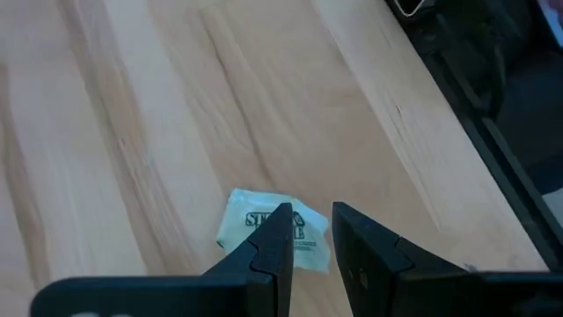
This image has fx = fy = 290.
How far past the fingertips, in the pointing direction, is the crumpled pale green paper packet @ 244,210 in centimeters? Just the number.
2.7
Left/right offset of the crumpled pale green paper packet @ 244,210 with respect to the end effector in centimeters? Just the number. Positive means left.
2.9
